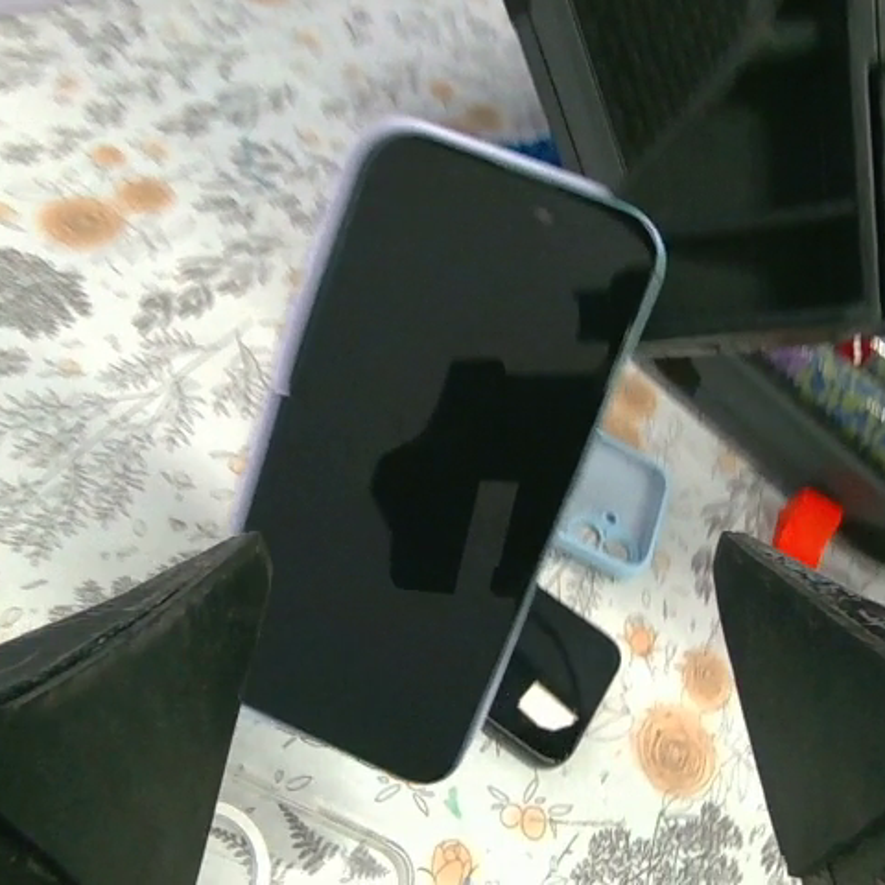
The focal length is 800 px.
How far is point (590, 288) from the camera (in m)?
0.174
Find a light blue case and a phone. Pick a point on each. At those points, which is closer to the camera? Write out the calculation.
Light blue case: at (614, 511), depth ≈ 42.7 cm
Phone: at (483, 281), depth ≈ 17.6 cm
Comparison: 17.6 < 42.7
Closer to the camera: phone
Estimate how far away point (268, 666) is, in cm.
19.9
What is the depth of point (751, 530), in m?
0.451
